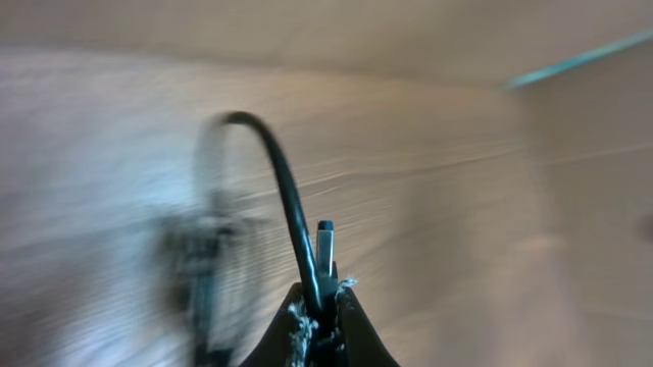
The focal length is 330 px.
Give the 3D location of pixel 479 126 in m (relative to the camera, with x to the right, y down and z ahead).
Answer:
(0.339, -0.128, 0.739)

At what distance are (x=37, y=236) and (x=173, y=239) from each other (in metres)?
0.102

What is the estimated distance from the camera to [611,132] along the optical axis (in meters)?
0.737

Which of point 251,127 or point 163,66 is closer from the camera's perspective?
point 163,66

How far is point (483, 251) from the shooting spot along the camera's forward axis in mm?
658

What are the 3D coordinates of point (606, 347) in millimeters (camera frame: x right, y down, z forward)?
(681, 399, 802)

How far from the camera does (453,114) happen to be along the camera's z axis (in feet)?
2.227

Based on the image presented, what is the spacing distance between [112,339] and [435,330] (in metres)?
0.446

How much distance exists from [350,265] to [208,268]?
0.190m

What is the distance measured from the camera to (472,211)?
0.661 metres

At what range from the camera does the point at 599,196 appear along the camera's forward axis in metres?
0.769

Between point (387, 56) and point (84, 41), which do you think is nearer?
point (84, 41)

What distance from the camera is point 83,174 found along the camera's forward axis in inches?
11.20

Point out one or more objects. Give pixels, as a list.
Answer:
- silver-tipped plug (324,237)

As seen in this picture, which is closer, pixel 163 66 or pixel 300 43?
pixel 163 66

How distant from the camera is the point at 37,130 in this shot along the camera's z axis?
0.271m

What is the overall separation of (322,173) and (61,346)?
310 mm

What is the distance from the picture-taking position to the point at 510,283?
0.701m
